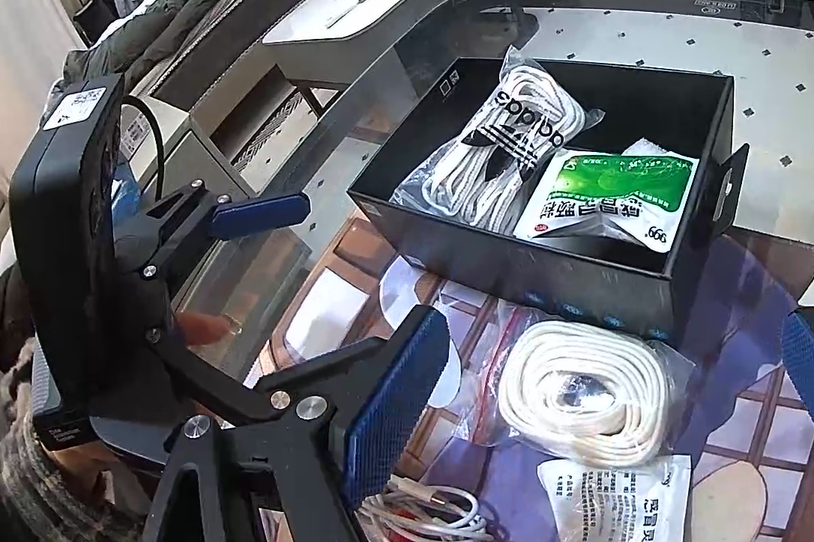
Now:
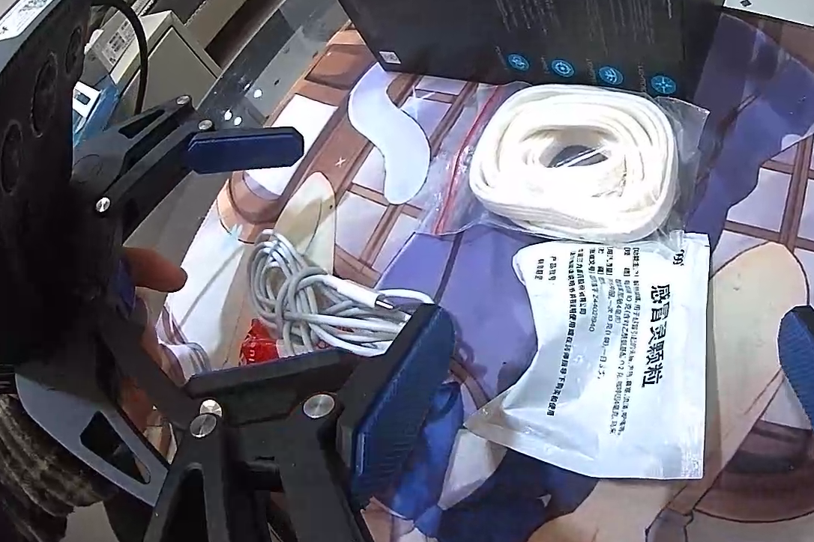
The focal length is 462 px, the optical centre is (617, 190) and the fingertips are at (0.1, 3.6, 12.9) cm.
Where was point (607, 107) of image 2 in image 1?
[611, 355]
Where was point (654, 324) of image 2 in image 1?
[646, 528]
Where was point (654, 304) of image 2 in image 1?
[646, 513]
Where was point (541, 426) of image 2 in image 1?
out of view
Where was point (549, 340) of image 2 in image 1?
[568, 538]
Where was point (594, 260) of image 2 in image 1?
[601, 482]
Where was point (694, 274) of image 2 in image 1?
[677, 491]
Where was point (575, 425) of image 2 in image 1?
out of view
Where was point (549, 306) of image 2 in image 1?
[567, 512]
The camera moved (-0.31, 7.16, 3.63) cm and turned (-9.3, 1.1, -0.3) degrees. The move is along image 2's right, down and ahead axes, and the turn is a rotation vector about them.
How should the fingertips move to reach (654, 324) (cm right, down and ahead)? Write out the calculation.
Match in image 1: (646, 528)
Lens distortion: too large to triangulate
Depth ≈ 13.6 cm
Right of the camera ≈ 1.1 cm
Down from the camera ≈ 4.1 cm
From the fingertips = (right, down, depth) − fingertips = (1.1, 4.1, 13.6) − (0.1, 3.6, 12.9) = (1.0, 0.5, 0.7) cm
Is that point where the fingertips would close? maybe
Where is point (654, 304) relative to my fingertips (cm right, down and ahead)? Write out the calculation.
Match in image 1: (646, 513)
Lens distortion: too large to triangulate
Depth ≈ 14.0 cm
Right of the camera = (x − centre x) × depth / focal length = (654 − 617) × 14.0 / 462 = 1.1 cm
Down from the camera = (y − centre y) × depth / focal length = (304 − 190) × 14.0 / 462 = 3.5 cm
From the fingertips = (right, down, depth) − fingertips = (1.1, 3.5, 14.0) − (0.1, 3.6, 12.9) = (1.0, -0.1, 1.1) cm
Is that point where the fingertips would close? maybe
